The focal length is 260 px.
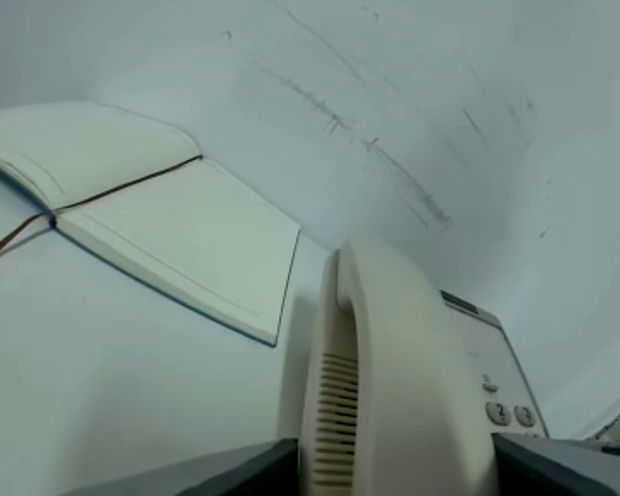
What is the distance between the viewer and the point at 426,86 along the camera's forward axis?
0.932 feet

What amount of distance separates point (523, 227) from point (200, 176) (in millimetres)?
462

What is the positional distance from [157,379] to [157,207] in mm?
133

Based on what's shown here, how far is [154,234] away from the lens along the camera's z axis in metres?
0.171

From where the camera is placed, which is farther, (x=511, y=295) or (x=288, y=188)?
(x=511, y=295)

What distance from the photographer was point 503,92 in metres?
0.272

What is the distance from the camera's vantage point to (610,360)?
1.562 feet

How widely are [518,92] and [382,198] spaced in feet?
0.806

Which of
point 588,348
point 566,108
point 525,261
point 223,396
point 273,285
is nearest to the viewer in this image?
point 223,396

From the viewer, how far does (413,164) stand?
32.1 cm

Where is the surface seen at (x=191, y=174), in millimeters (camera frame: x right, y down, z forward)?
(-118, -75, 267)

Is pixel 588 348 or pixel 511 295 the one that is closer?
pixel 511 295

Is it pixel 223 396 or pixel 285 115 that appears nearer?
pixel 223 396

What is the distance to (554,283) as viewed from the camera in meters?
0.374

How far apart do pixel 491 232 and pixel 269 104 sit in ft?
1.173

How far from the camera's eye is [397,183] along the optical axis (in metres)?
0.332

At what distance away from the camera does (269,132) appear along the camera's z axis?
317mm

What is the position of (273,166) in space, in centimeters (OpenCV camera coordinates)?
(-4.6, -10.0, 33.1)

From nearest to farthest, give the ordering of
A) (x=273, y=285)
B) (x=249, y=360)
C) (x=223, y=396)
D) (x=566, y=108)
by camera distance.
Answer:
1. (x=223, y=396)
2. (x=249, y=360)
3. (x=273, y=285)
4. (x=566, y=108)

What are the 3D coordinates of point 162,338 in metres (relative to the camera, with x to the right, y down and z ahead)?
(-0.075, 0.040, 0.122)

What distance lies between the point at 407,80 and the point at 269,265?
0.266 m

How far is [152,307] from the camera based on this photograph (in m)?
0.133
